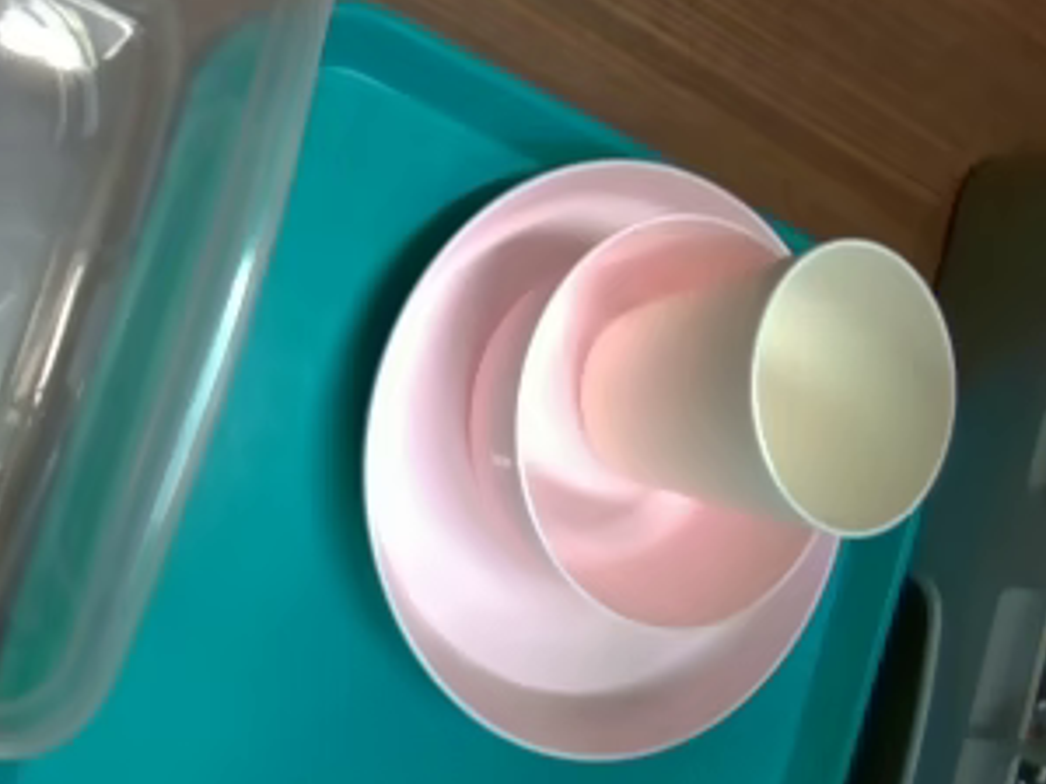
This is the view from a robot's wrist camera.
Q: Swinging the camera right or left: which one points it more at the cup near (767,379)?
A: right
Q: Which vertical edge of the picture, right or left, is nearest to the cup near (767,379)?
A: right
